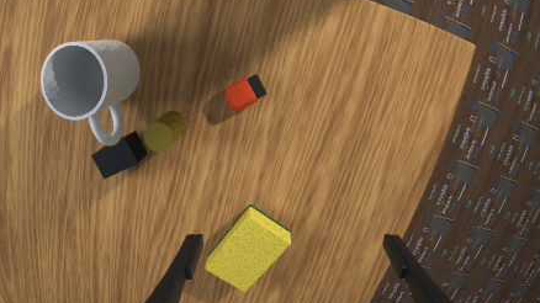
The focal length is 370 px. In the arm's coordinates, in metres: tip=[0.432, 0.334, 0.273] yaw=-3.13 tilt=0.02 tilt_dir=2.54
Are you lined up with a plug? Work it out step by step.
Plug: at (244, 92)
Spot straight below the gripper: (278, 119)
Offset right in the image ≈ -0.034 m
Offset up in the image ≈ 0.030 m
Image right, in the arm's axes = (cos(yaw), sin(yaw)) = (cos(-3.13), sin(-3.13)) = (-1.000, -0.012)
Image up, in the arm's axes = (-sin(yaw), cos(yaw)) = (0.012, -1.000)
Move = offset right × image right + offset up × image up = -0.034 × (-1.000, -0.012) + 0.030 × (0.012, -1.000) = (0.034, -0.030) m
Goal = tip + move = (0.432, 0.334) + (0.034, -0.030) = (0.466, 0.304) m
Distance to move = √(0.034² + (-0.030)²) = 0.045 m
Lined up (within 0.02 m)? 0.045 ≥ 0.02, so no
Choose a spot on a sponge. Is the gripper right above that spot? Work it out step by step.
Sponge: at (248, 249)
Spot straight below the gripper: (278, 119)
Offset right in the image ≈ -0.032 m
Offset up in the image ≈ -0.140 m
Image right, in the arm's axes = (cos(yaw), sin(yaw)) = (cos(-3.13), sin(-3.13)) = (-1.000, -0.012)
Image up, in the arm's axes = (-sin(yaw), cos(yaw)) = (0.012, -1.000)
Move = offset right × image right + offset up × image up = -0.032 × (-1.000, -0.012) + (-0.140) × (0.012, -1.000) = (0.030, 0.140) m
Goal = tip + move = (0.432, 0.334) + (0.030, 0.140) = (0.462, 0.474) m
Distance to move = √(0.030² + 0.140²) = 0.143 m
Lined up (within 0.02 m)? 0.143 ≥ 0.02, so no
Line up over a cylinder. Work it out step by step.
Cylinder: at (164, 131)
Spot straight below the gripper: (278, 119)
Offset right in the image ≈ -0.106 m
Offset up in the image ≈ 0.002 m
Image right, in the arm's axes = (cos(yaw), sin(yaw)) = (cos(-3.13), sin(-3.13)) = (-1.000, -0.012)
Image up, in the arm's axes = (-sin(yaw), cos(yaw)) = (0.012, -1.000)
Move = offset right × image right + offset up × image up = -0.106 × (-1.000, -0.012) + 0.002 × (0.012, -1.000) = (0.106, -0.001) m
Goal = tip + move = (0.432, 0.334) + (0.106, -0.001) = (0.538, 0.333) m
Distance to move = √(0.106² + (-0.001)²) = 0.106 m
Lined up before the move (within 0.02 m)? 0.106 ≥ 0.02, so no
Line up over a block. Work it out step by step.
Block: at (120, 155)
Spot straight below the gripper: (278, 119)
Offset right in the image ≈ -0.164 m
Offset up in the image ≈ -0.028 m
Image right, in the arm's axes = (cos(yaw), sin(yaw)) = (cos(-3.13), sin(-3.13)) = (-1.000, -0.012)
Image up, in the arm's axes = (-sin(yaw), cos(yaw)) = (0.012, -1.000)
Move = offset right × image right + offset up × image up = -0.164 × (-1.000, -0.012) + (-0.028) × (0.012, -1.000) = (0.164, 0.030) m
Goal = tip + move = (0.432, 0.334) + (0.164, 0.030) = (0.596, 0.364) m
Distance to move = √(0.164² + 0.030²) = 0.167 m
Lined up before the move (within 0.02 m)? 0.167 ≥ 0.02, so no
